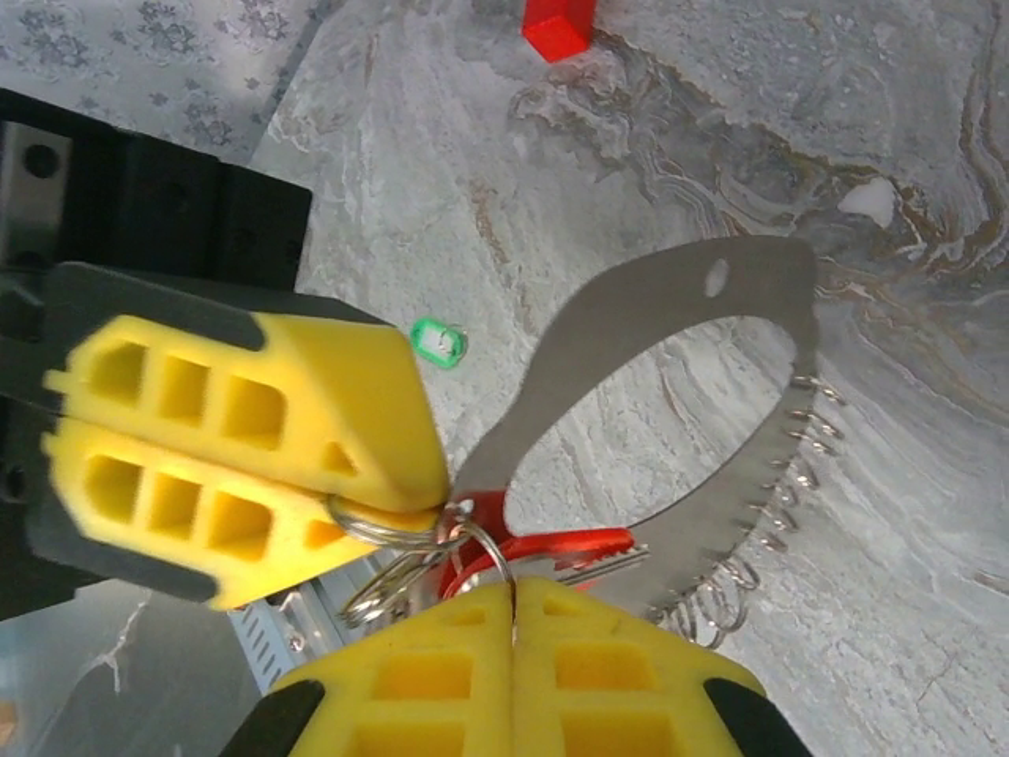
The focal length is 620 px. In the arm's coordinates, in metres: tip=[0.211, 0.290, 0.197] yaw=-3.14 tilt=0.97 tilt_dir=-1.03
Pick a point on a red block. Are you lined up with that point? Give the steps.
Red block: at (555, 24)
Going straight down, the gripper lands at: (802, 600)
Error right in the picture: about -0.069 m
Error up in the picture: about 0.301 m
Picture right, in the arm's axes = (cos(yaw), sin(yaw)) = (cos(-3.14), sin(-3.14)) = (-1.000, -0.002)
Picture up, in the arm's axes = (-sin(yaw), cos(yaw)) = (0.002, -1.000)
Move = error right * picture right + error up * picture up = -0.069 * (-1.000, -0.002) + 0.301 * (0.002, -1.000) = (0.070, -0.301) m
Goal = tip + move = (0.211, 0.290) + (0.070, -0.301) = (0.281, -0.011) m
Distance to move = sqrt(0.070^2 + (-0.301)^2) = 0.309 m
Lined up (within 0.02 m)? 0.309 >= 0.02, so no
